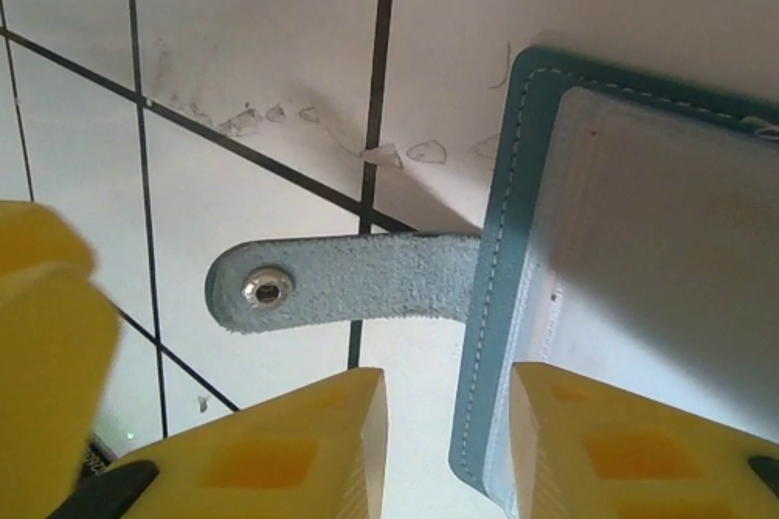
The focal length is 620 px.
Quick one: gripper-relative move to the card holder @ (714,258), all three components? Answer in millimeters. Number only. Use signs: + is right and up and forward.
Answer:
[41, 18, 11]
